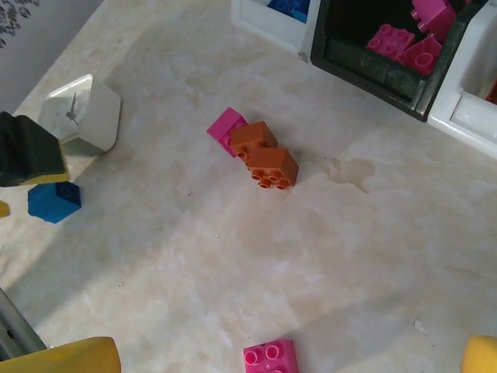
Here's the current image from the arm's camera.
Prompt: If the pink lego near (272, 370) and the pink brick near (390, 41) were packed in a box in reverse order from how the photo shows them, which side would the pink brick near (390, 41) be on, right or left?
Response: left

Prompt: Approaching the pink brick near (390, 41) to sweep it over to the pink lego near (272, 370): come at it from the left or right, in camera terms?
Response: right

